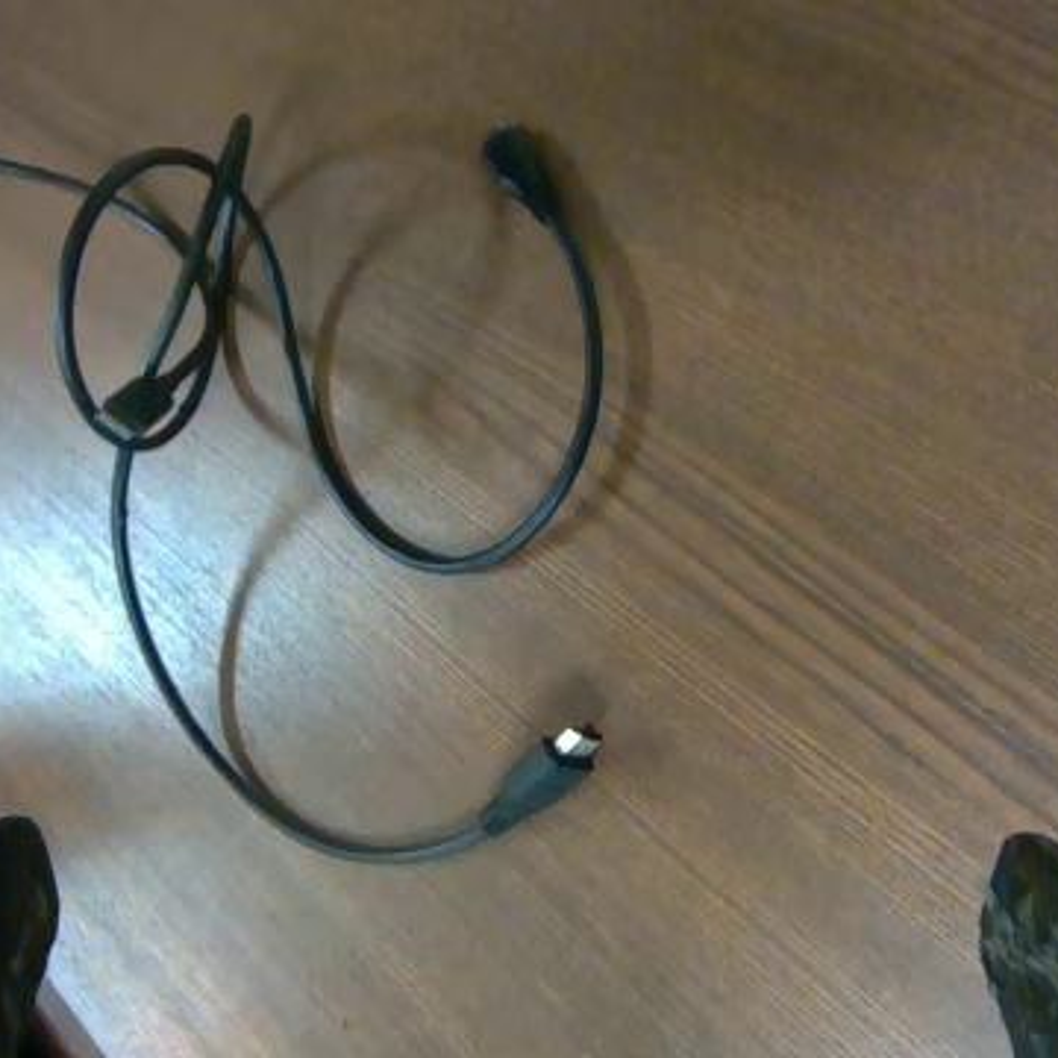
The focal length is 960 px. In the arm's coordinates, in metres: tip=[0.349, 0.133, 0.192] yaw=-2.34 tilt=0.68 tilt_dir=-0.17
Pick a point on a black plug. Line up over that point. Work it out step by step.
Black plug: pixel (512, 151)
Where the gripper would land: (819, 724)
Offset right in the picture ≈ -0.097 m
Offset up in the picture ≈ 0.195 m
Picture right, in the arm's axes = (cos(yaw), sin(yaw)) = (cos(-2.34), sin(-2.34)) = (-0.696, -0.718)
Picture up, in the arm's axes = (-sin(yaw), cos(yaw)) = (0.718, -0.696)
Move = offset right × picture right + offset up × picture up = -0.097 × (-0.696, -0.718) + 0.195 × (0.718, -0.696) = (0.208, -0.066) m
Target = tip + move = (0.349, 0.133) + (0.208, -0.066) = (0.557, 0.067) m
Length of the move = √(0.208² + (-0.066)²) = 0.218 m
Already lined up (within 0.02 m)? 0.218 ≥ 0.02, so no
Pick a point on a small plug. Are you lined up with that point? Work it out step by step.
Small plug: pixel (551, 768)
Where the gripper would land: (819, 724)
Offset right in the picture ≈ -0.083 m
Offset up in the picture ≈ -0.016 m
Picture right, in the arm's axes = (cos(yaw), sin(yaw)) = (cos(-2.34), sin(-2.34)) = (-0.696, -0.718)
Picture up, in the arm's axes = (-sin(yaw), cos(yaw)) = (0.718, -0.696)
Move = offset right × picture right + offset up × picture up = -0.083 × (-0.696, -0.718) + (-0.016) × (0.718, -0.696) = (0.046, 0.071) m
Target = tip + move = (0.349, 0.133) + (0.046, 0.071) = (0.395, 0.204) m
Length of the move = √(0.046² + 0.071²) = 0.085 m
Lined up (within 0.02 m)? 0.085 ≥ 0.02, so no
